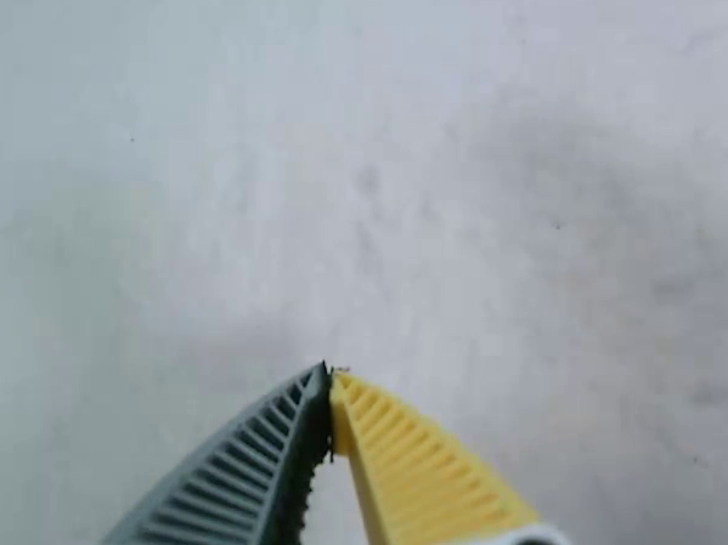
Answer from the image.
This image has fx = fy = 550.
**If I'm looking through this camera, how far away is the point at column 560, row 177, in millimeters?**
roughly 184 mm

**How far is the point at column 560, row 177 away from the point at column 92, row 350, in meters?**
roughly 0.162 m

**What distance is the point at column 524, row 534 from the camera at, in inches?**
roughly 3.1 in

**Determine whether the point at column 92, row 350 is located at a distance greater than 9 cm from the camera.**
yep

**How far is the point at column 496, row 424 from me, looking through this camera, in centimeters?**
roughly 15.6 cm

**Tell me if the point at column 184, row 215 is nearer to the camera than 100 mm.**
nope

